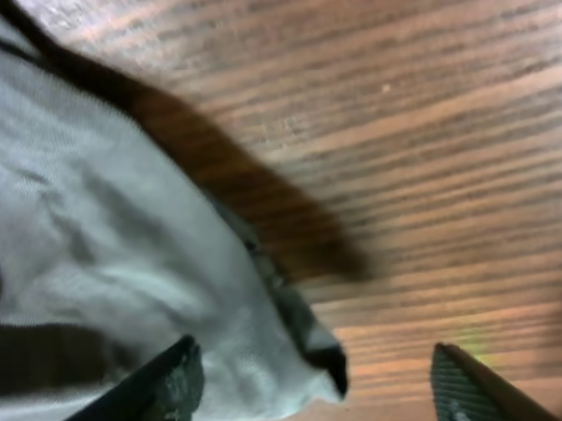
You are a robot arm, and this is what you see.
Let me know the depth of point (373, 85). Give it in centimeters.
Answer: 6.2
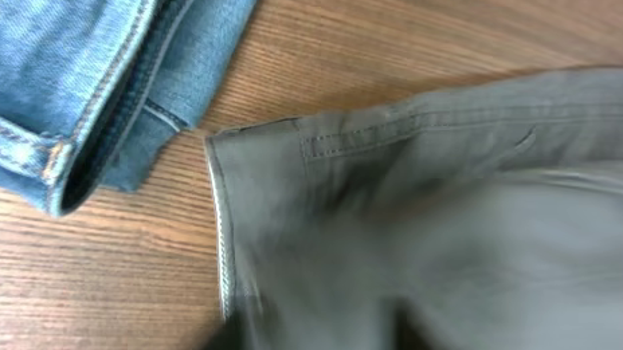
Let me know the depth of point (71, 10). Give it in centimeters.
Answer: 11.6
